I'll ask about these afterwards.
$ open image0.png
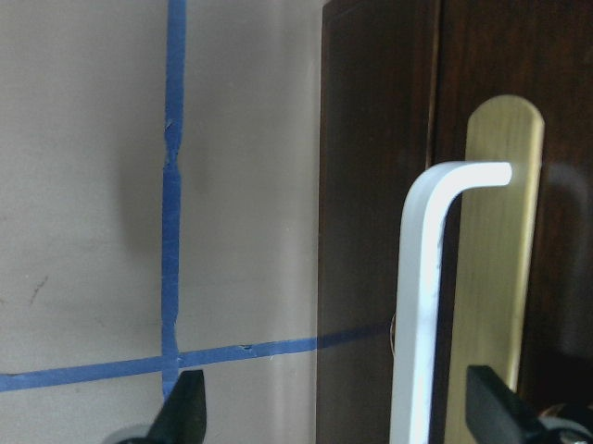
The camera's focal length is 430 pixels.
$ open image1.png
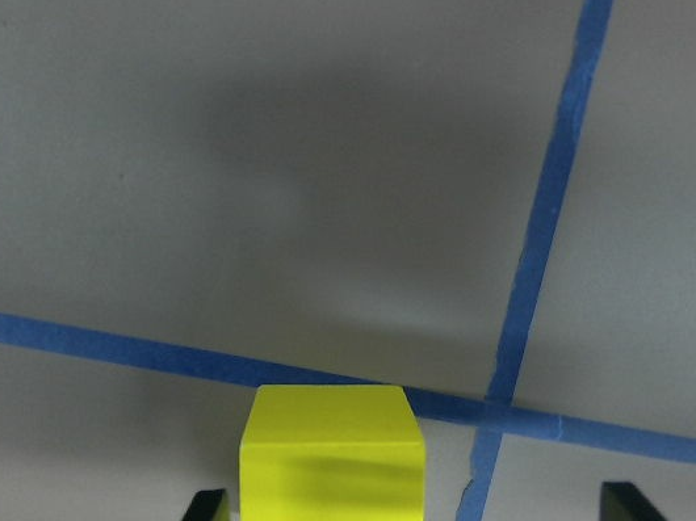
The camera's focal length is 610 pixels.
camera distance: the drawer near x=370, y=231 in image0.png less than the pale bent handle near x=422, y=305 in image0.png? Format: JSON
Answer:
{"value": false}
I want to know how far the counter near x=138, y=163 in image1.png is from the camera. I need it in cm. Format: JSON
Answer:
{"value_cm": 19.7}
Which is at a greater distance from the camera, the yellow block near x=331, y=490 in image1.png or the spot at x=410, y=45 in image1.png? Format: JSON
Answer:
{"value": "spot at x=410, y=45 in image1.png"}
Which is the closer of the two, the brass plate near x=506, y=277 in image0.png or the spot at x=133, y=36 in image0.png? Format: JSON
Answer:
{"value": "brass plate near x=506, y=277 in image0.png"}
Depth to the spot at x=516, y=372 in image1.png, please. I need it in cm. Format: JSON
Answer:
{"value_cm": 20.9}
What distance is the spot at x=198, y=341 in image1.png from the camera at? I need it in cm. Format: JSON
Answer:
{"value_cm": 20.3}
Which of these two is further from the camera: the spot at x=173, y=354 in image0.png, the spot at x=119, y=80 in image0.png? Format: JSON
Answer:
{"value": "spot at x=173, y=354 in image0.png"}
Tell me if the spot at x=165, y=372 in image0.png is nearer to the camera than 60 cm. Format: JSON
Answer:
{"value": true}
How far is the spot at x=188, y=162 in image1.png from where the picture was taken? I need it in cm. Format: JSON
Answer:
{"value_cm": 19.7}
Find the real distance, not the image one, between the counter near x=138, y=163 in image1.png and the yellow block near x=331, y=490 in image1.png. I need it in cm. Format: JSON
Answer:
{"value_cm": 11.7}
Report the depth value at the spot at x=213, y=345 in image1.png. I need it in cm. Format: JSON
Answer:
{"value_cm": 20.3}
